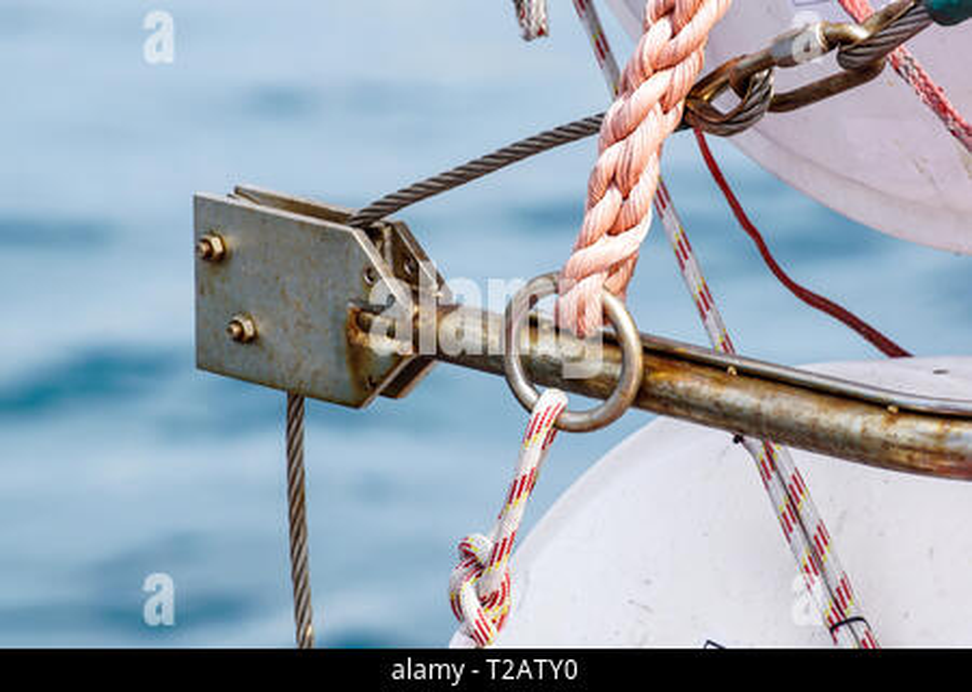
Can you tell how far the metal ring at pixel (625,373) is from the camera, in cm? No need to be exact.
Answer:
145 cm
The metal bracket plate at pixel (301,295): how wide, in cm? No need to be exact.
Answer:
11 cm
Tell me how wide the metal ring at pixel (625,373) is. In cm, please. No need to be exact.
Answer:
8 cm
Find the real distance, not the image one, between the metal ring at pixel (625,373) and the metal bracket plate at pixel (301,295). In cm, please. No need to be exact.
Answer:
23 cm
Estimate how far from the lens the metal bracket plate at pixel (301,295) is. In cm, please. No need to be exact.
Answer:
161 cm
